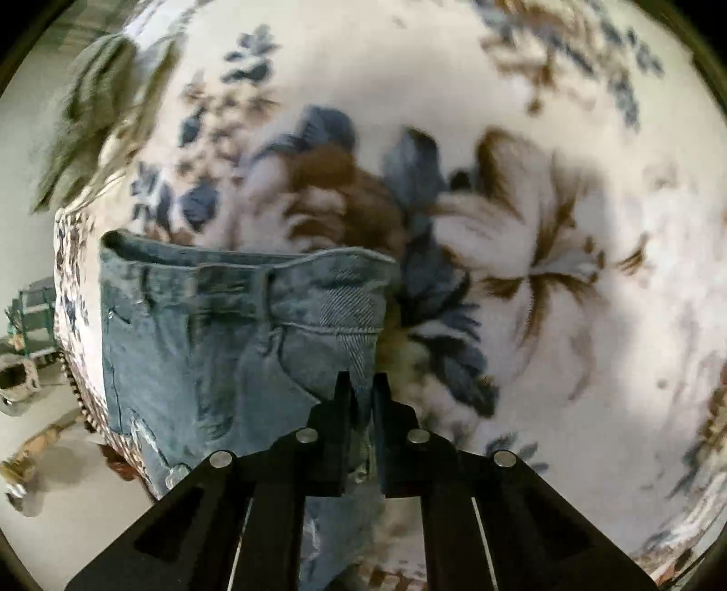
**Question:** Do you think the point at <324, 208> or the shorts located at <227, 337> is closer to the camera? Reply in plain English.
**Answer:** Checking the point at <324, 208> against the shorts located at <227, 337>, the one with less depth is the point at <324, 208>.

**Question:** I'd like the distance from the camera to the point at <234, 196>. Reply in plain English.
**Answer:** The distance between the camera and the point at <234, 196> comes out to 161 mm.

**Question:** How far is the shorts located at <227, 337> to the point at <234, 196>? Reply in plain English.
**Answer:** The distance separating the shorts located at <227, 337> and the point at <234, 196> is roughly 93 mm.

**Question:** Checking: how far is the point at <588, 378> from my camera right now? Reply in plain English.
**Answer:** The point at <588, 378> sits 110 mm from the camera.

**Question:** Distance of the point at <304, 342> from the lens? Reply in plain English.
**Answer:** The point at <304, 342> is at a depth of 140 mm.

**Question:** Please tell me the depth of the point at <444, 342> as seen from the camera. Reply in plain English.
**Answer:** The camera sees the point at <444, 342> at a depth of 133 mm.

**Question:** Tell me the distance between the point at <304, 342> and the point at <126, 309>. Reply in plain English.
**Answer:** Measured in 3D, the distance from the point at <304, 342> to the point at <126, 309> is 206 mm.

